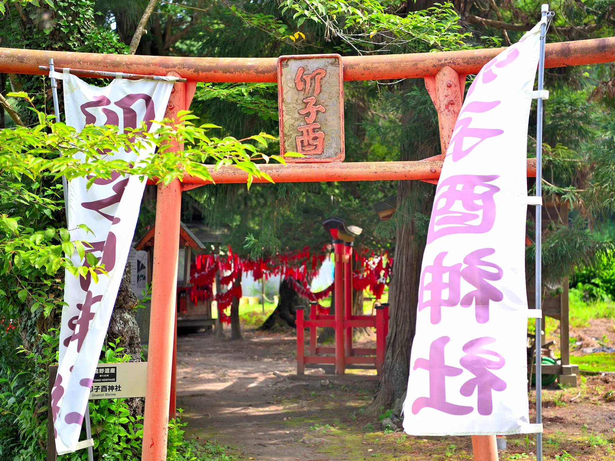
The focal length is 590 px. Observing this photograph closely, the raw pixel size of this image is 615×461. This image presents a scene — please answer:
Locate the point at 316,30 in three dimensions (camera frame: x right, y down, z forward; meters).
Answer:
(0.11, -2.46, 7.29)

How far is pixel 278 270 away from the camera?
1450cm

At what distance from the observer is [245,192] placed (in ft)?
34.5

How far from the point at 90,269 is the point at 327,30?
12.7ft

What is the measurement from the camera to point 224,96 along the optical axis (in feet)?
21.1

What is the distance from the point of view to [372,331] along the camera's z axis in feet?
54.2

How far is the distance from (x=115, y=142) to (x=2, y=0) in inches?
64.7

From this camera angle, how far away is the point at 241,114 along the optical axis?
7.68 meters

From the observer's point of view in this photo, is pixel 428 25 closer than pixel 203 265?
Yes

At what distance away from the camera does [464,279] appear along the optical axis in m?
3.16

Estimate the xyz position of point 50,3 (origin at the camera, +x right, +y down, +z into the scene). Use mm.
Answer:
(-1730, -1526, 3999)

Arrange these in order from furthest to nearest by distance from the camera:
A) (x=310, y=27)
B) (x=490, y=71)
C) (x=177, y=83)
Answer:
(x=310, y=27)
(x=177, y=83)
(x=490, y=71)

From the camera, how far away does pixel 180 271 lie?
12.0 m

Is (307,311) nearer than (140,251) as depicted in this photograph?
No

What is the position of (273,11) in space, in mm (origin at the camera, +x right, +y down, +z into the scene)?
(-427, -2718, 7367)

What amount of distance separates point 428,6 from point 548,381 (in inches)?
230

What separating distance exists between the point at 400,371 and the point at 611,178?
11.8ft

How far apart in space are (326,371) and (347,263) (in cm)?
196

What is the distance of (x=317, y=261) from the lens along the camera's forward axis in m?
14.6

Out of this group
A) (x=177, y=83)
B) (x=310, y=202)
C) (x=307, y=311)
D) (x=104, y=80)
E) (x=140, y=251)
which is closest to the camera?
(x=177, y=83)

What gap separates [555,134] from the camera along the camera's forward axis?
7791 millimetres

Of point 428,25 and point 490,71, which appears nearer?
point 490,71

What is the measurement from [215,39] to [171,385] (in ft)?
14.6
